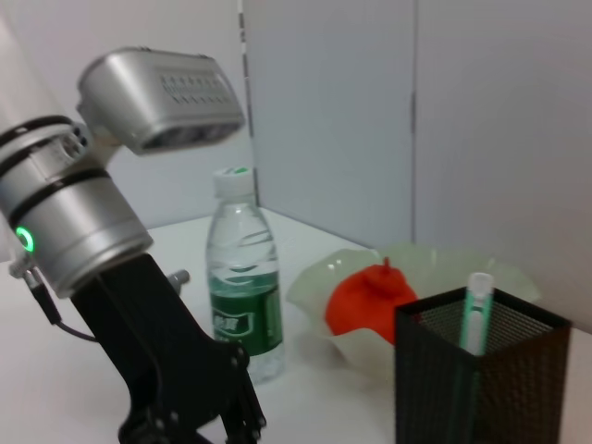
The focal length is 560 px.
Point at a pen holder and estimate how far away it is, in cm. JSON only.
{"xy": [481, 379], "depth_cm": 29.2}
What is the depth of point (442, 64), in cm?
59.9
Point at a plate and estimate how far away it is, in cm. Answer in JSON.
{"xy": [504, 282], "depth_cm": 52.7}
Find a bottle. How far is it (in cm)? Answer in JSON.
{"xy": [242, 288], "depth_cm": 44.5}
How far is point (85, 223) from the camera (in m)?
0.281
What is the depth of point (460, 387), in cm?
30.3
